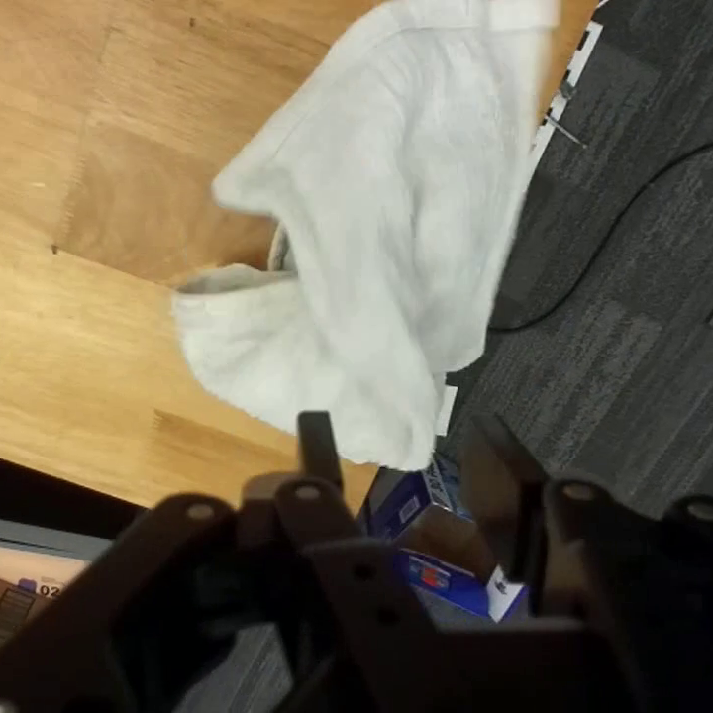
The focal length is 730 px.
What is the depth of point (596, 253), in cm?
139.5
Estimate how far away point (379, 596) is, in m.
0.092
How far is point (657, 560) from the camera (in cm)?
10.0
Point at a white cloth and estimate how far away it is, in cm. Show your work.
Pixel: (382, 164)
Opposite edges: (238, 155), (508, 248)
Apparent span = √((508 - 238)² + (248 - 155)²) = 286 px
Actual span ≈ 15.0 cm
Distance = focal length × actual span / apparent span = 730 × 15.0 / 286 = 38.3 cm
